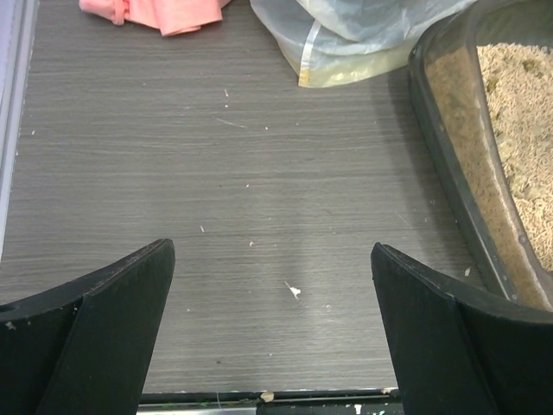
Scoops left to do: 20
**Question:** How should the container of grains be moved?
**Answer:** Keep it level and move it slowly so the grains don't spill.

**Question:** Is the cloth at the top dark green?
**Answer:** No, it's pink.

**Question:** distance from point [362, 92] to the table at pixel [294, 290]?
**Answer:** ~24.7 cm

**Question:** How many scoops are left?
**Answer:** There are 20 scoops left to do.

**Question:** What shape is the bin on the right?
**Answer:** Roughly rectangular with rounded corners.

